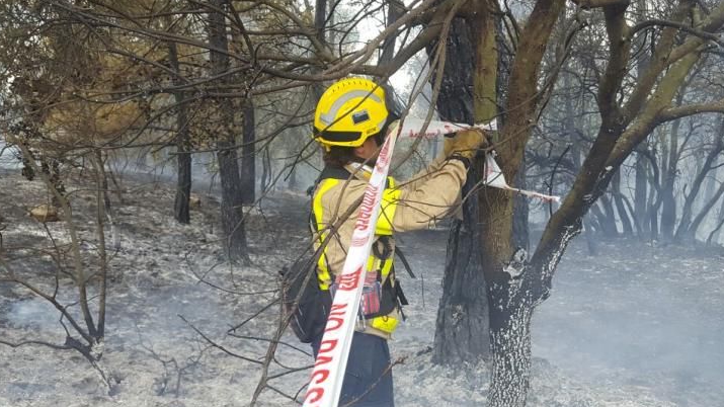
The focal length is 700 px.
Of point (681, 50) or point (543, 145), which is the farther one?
point (543, 145)

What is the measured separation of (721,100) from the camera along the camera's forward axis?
345 centimetres

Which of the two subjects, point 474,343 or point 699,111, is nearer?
point 699,111

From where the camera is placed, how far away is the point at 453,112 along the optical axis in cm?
521

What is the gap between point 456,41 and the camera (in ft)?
16.3

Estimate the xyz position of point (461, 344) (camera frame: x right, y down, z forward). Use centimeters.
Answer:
(84, 120, 589)

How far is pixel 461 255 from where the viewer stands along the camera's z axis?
5698 millimetres

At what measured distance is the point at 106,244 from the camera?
940 cm

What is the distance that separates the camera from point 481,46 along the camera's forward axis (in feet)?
11.4

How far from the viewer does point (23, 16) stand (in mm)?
5760

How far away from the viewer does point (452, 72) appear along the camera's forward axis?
5111 mm

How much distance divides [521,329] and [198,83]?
2.14m

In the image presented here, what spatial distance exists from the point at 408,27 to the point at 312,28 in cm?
135

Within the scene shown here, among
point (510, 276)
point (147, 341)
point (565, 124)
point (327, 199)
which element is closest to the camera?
point (327, 199)

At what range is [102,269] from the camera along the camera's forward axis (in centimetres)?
522

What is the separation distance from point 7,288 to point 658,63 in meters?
6.50

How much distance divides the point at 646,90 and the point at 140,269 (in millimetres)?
6859

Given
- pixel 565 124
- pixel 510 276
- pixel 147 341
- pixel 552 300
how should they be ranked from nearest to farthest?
pixel 510 276
pixel 147 341
pixel 552 300
pixel 565 124

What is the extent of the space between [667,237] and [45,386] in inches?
662

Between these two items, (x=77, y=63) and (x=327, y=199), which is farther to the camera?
(x=77, y=63)

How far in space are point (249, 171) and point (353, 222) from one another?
12.8 meters

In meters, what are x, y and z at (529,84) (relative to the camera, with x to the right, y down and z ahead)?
(0.81, -0.58, 3.40)

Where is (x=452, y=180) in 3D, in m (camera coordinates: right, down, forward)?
(0.38, -0.10, 2.93)
